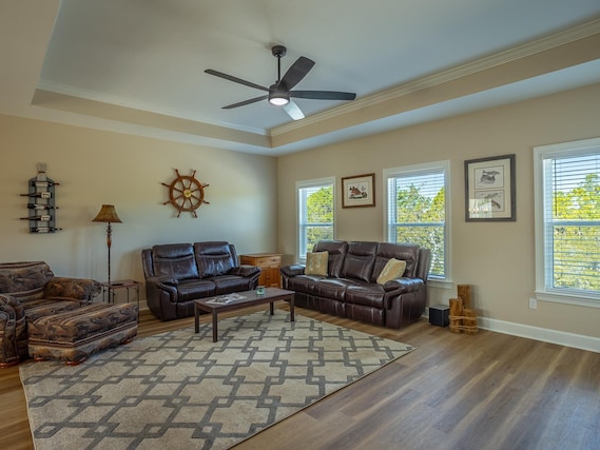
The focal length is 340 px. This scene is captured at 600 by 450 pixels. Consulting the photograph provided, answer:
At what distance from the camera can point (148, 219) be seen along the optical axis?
555 cm

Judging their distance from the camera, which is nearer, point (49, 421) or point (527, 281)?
point (49, 421)

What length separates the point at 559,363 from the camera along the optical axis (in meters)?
3.20

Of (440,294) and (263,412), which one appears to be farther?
(440,294)

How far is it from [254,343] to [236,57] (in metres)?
3.03

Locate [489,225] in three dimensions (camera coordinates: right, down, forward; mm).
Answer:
(2378, -1, 4283)

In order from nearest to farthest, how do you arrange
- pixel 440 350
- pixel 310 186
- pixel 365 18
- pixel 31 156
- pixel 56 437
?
pixel 56 437
pixel 365 18
pixel 440 350
pixel 31 156
pixel 310 186

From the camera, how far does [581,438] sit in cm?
210

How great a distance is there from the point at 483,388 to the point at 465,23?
10.0ft

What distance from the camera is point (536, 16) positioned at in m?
2.85

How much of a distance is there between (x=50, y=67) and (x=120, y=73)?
68 cm

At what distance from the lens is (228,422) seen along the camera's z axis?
228 cm

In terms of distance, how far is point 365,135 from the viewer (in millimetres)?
5583

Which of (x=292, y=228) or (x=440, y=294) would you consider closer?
(x=440, y=294)

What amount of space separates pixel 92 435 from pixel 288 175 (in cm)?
562

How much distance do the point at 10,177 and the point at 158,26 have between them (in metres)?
3.01

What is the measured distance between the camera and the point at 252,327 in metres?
4.33

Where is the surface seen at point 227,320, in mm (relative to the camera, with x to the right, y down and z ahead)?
(-970, 1282, 4624)

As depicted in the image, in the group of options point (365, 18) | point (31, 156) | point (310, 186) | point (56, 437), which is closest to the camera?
point (56, 437)

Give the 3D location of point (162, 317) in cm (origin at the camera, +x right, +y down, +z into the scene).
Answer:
(-181, 123, 459)

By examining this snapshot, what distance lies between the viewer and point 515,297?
4.04 meters

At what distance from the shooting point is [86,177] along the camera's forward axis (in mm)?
4965

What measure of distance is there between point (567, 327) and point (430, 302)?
1.57m
